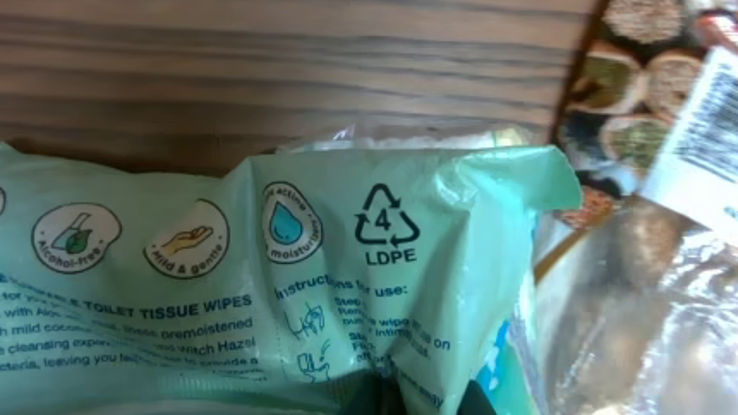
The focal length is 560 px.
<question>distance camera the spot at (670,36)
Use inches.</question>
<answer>approximately 5.2 in</answer>
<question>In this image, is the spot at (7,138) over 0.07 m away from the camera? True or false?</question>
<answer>true</answer>
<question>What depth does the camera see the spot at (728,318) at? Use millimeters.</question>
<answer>approximately 141 mm</answer>
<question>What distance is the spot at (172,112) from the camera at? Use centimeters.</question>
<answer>approximately 12.7 cm</answer>
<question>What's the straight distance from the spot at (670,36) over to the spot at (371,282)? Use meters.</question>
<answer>approximately 0.105 m</answer>
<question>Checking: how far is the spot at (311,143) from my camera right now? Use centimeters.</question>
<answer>approximately 13.1 cm</answer>
